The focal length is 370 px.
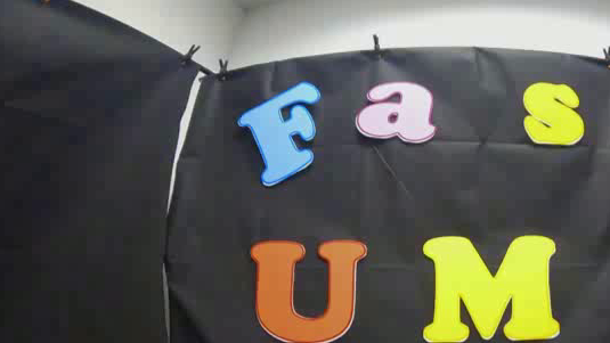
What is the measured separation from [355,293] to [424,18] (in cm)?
107.6

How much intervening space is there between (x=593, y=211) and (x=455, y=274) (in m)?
0.396

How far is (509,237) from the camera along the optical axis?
732mm

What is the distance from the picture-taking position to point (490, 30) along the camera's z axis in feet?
3.462

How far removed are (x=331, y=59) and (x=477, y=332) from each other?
973 mm

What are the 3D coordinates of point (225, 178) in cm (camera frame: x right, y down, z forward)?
(-22.9, 1.2, 103.9)

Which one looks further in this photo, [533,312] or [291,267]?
[291,267]

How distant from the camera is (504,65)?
923mm

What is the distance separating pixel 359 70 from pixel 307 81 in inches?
6.25

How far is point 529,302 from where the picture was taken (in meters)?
0.648

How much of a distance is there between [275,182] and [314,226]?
179 millimetres

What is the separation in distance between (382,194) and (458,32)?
718 millimetres

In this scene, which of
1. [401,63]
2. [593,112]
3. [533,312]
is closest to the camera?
[533,312]

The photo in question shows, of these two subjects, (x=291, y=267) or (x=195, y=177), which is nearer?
(x=291, y=267)

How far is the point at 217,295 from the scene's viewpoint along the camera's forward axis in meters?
0.892

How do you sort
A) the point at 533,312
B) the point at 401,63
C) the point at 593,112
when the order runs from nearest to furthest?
the point at 533,312 → the point at 593,112 → the point at 401,63

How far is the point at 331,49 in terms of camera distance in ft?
4.129

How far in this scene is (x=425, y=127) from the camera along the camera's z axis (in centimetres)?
92.8

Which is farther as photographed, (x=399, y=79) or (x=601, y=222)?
(x=399, y=79)

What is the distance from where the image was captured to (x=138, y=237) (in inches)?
34.82

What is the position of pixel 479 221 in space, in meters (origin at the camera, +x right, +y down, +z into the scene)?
(0.403, 0.122, 0.770)

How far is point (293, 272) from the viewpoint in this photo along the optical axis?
86.3cm

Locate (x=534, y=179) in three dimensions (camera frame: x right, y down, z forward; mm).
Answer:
(544, -6, 760)
